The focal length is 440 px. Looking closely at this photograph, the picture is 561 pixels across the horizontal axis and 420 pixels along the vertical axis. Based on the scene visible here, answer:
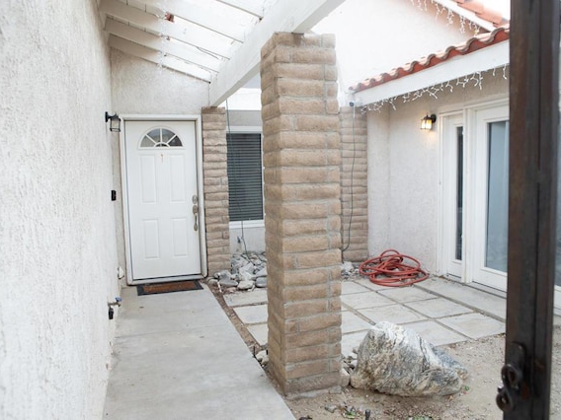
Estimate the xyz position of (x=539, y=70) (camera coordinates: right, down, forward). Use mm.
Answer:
(591, -319, 997)

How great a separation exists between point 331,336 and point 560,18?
8.04 ft

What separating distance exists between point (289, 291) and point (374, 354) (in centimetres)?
75

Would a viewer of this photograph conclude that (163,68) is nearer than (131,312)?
No

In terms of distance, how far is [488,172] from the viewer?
5268 mm

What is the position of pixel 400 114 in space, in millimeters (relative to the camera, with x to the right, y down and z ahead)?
(1806, -1434, 6617)

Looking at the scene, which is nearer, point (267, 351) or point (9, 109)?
point (9, 109)

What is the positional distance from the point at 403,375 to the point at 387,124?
15.6 feet

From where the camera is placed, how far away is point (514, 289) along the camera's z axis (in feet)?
3.54

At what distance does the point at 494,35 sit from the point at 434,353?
2972 mm

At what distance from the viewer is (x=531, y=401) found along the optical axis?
103cm

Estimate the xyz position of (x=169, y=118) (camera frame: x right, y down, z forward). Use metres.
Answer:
(-1.50, -1.24, 6.01)

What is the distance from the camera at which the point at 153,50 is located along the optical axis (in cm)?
553

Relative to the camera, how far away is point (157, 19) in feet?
14.0

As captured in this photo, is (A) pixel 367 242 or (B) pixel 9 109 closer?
(B) pixel 9 109

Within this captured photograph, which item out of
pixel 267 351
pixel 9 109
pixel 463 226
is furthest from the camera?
pixel 463 226

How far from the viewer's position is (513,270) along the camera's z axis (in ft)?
3.55

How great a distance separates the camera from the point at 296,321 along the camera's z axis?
295cm

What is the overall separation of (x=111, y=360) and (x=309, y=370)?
166cm

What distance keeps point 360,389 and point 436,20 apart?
5.78m

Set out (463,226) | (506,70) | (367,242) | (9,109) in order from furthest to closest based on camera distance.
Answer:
1. (367,242)
2. (463,226)
3. (506,70)
4. (9,109)

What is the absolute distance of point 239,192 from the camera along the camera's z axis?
759 cm

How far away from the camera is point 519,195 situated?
1.05m
